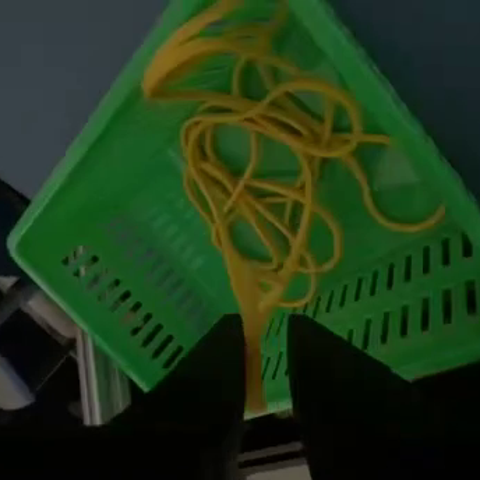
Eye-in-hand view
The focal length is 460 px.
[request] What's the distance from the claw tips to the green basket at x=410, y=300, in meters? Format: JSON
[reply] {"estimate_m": 0.062}
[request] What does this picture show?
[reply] A dark gripper is over a green plastic basket with slotted sides, with a tangle of yellow cord or strap inside it and part of the yellow material between the gripper's fingers.
